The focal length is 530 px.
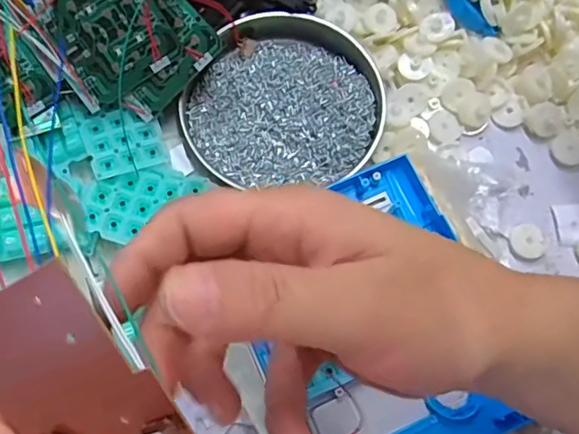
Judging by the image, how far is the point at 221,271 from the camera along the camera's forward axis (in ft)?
0.458

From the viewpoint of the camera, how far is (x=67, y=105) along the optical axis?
34.5cm

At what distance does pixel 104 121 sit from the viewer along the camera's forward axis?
0.344 meters

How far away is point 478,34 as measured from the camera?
38.7 centimetres

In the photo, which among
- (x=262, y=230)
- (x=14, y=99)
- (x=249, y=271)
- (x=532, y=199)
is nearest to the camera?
(x=249, y=271)

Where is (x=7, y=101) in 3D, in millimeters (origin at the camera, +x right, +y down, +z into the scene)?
(-175, -71, 314)

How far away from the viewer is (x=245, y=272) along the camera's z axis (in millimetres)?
140

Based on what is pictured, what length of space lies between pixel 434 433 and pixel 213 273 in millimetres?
200

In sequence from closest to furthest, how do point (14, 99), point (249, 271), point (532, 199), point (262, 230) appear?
1. point (249, 271)
2. point (262, 230)
3. point (14, 99)
4. point (532, 199)

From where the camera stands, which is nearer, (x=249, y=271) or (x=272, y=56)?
(x=249, y=271)

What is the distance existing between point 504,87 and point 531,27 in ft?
0.152

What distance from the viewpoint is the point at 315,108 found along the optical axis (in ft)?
1.216

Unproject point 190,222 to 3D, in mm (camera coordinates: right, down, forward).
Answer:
(-32, 2, 171)

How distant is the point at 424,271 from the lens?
6.19 inches

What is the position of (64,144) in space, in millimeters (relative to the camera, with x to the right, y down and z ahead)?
(-150, -48, 340)

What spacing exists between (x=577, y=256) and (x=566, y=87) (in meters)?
0.119

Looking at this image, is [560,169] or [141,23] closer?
[141,23]

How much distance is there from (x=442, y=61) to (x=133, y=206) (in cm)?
23.9

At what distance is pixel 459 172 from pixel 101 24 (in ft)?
0.816

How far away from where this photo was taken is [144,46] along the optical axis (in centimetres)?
32.4

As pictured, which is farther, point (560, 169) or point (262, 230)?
point (560, 169)

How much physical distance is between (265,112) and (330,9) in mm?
91

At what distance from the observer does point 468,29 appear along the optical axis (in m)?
0.388
